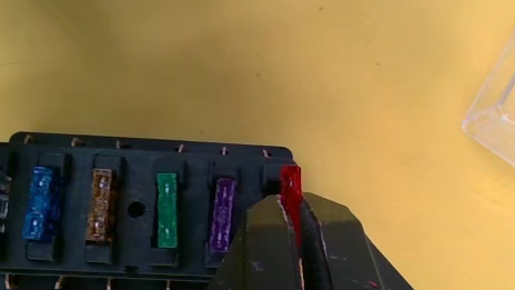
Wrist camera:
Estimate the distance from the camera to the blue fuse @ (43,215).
Approx. 11.7 cm.
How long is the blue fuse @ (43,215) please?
Approx. 2.0 cm.
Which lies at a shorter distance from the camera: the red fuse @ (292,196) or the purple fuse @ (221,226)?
The red fuse.
